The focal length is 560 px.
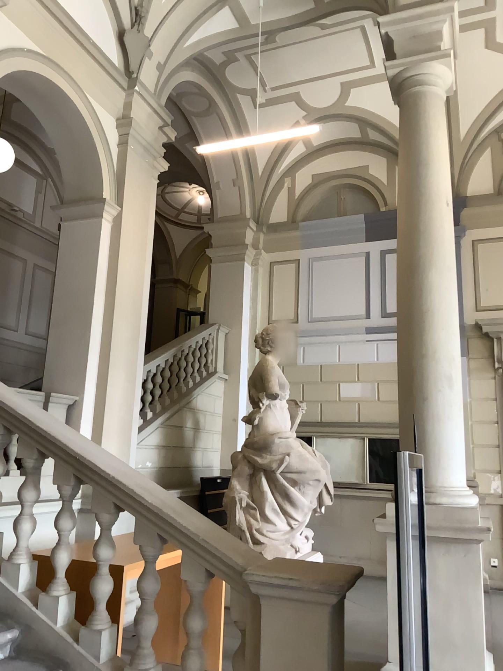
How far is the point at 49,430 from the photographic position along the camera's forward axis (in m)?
3.08

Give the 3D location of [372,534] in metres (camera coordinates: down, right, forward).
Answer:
(1.72, 1.01, 4.66)

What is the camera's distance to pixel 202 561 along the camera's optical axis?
2.61 metres

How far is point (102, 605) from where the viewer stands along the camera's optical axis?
298 centimetres

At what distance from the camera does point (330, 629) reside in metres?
2.36

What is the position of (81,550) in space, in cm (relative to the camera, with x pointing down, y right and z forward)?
(147, -112, 371)

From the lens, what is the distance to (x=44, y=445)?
306cm

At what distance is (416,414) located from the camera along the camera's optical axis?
15.9ft

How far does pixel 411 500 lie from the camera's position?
2.79 metres

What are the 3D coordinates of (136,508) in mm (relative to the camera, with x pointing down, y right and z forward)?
(894, -567, 2777)

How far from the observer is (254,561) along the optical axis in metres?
2.41

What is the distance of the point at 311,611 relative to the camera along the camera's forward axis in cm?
232

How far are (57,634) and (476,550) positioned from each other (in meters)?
3.11

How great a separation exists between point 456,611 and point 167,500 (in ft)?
9.07
